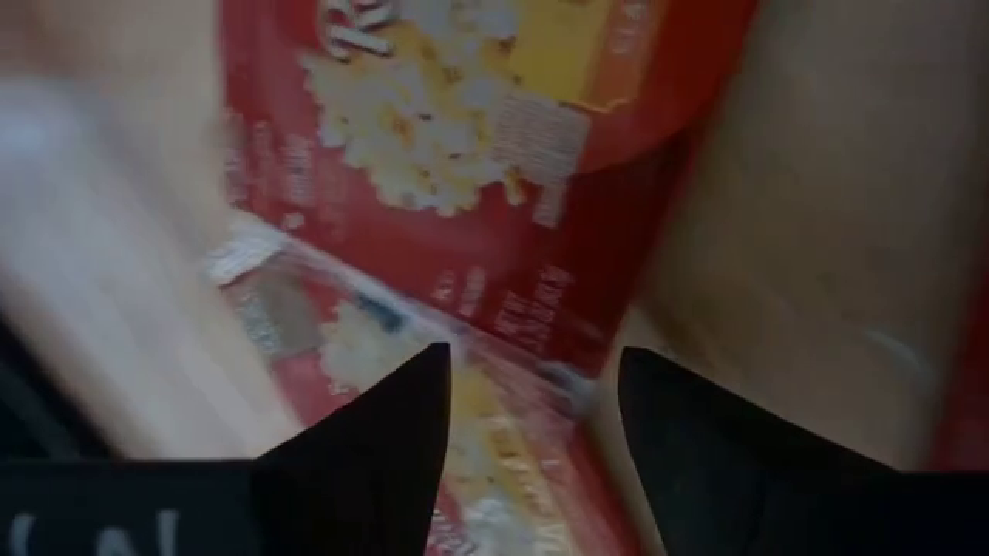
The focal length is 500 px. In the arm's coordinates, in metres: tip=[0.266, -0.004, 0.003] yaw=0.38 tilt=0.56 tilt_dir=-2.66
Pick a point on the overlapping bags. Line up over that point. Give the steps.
Overlapping bags: at (462, 264)
Going straight down, the gripper lands at: (543, 369)
Error right in the image ≈ -0.015 m
Error up in the image ≈ 0.025 m
Image right, in the arm's axes = (cos(yaw), sin(yaw)) = (cos(0.38), sin(0.38)) = (0.929, 0.371)
Image up, in the arm's axes = (-sin(yaw), cos(yaw)) = (-0.371, 0.929)
Move = error right · image right + error up · image up = -0.015 · (0.929, 0.371) + 0.025 · (-0.371, 0.929) = (-0.023, 0.018) m
Goal = tip + move = (0.266, -0.004) + (-0.023, 0.018) = (0.243, 0.014) m
Distance to move = √((-0.023)² + 0.018²) = 0.029 m
Already lined up (within 0.02 m)? 0.029 ≥ 0.02, so no
